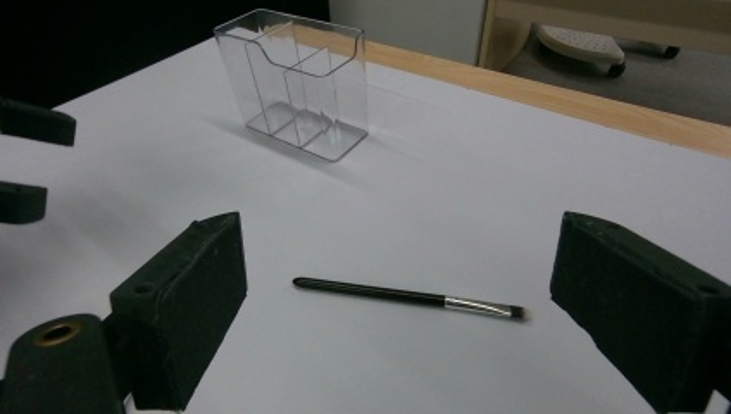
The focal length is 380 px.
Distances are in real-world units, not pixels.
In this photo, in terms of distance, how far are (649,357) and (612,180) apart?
0.957 feet

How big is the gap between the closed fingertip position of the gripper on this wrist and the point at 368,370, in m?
0.14

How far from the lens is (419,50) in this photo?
1.57 metres

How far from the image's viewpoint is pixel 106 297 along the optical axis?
259mm

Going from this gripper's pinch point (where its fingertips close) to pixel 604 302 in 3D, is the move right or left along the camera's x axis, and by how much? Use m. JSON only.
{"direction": "right", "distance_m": 0.044}

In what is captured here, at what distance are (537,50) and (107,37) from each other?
177.5cm

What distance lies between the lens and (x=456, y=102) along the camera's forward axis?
410 mm

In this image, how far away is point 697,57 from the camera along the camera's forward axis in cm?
169.8

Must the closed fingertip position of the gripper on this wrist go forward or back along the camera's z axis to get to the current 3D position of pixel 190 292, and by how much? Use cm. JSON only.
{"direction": "back", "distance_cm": 4.3}

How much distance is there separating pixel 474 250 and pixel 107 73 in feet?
3.49

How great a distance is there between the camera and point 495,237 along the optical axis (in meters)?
0.28

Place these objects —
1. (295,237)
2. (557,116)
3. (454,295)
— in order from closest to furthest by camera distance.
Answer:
(454,295)
(295,237)
(557,116)

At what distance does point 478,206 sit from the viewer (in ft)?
0.99

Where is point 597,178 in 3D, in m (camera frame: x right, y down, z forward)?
(0.197, -0.024, 0.315)

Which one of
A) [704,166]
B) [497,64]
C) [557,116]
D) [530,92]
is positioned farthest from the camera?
[497,64]

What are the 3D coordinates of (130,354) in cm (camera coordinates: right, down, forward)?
(-3.9, 2.4, 6.1)

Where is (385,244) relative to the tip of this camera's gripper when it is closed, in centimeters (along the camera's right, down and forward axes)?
(0.6, 2.1, 16.7)

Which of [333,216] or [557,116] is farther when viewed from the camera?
[557,116]

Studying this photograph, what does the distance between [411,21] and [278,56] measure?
4.331 ft

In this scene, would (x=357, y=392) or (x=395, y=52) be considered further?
(x=395, y=52)

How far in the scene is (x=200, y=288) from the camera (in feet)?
0.24

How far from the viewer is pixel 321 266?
0.879ft

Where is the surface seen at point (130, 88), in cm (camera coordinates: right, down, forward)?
(-30.0, -15.1, 47.6)

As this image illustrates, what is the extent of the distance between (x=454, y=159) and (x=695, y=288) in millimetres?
287

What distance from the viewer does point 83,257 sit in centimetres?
28.4

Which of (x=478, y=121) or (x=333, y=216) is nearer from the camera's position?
(x=333, y=216)

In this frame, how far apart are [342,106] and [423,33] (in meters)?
1.36
